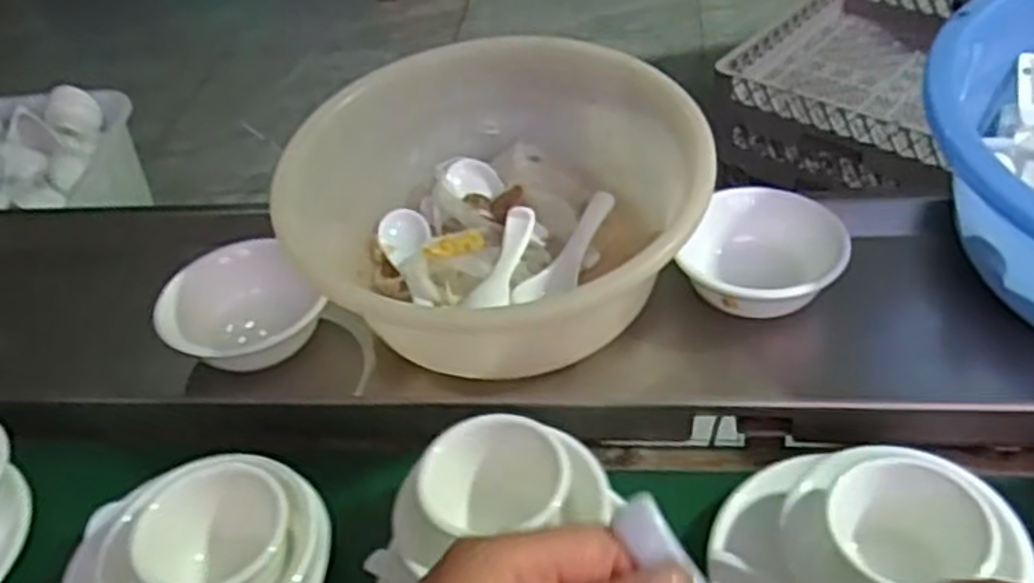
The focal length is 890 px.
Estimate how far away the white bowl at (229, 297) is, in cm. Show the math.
Edge pixels: (155, 303), (326, 303)
True span: about 11.6 cm
Span in the image = 326 - 155 = 171 px
Depth = focal length * true span / span in the image = 890 * 11.6 / 171 = 60.4 cm
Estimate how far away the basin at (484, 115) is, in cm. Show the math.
Edge pixels: (269, 190), (714, 190)
True span: about 30.0 cm
Span in the image = 714 - 269 = 445 px
Depth = focal length * true span / span in the image = 890 * 30.0 / 445 = 60.0 cm
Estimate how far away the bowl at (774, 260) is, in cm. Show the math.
Edge pixels: (674, 257), (851, 257)
True span: about 11.5 cm
Span in the image = 851 - 674 = 177 px
Depth = focal length * true span / span in the image = 890 * 11.5 / 177 = 57.8 cm
